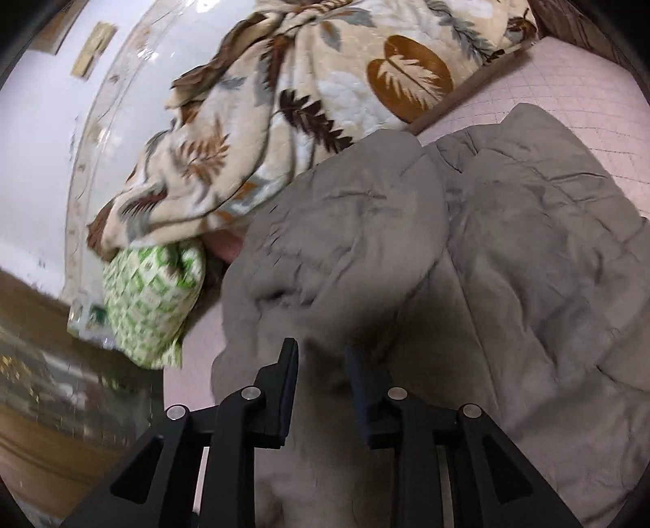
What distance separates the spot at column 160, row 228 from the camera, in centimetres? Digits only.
35.2
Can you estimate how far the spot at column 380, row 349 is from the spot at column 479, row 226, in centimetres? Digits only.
9.8
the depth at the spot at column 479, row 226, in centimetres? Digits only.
12.4
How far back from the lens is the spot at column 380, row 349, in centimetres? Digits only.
15.0
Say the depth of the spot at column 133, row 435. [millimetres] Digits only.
695
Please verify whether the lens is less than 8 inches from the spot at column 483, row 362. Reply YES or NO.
YES
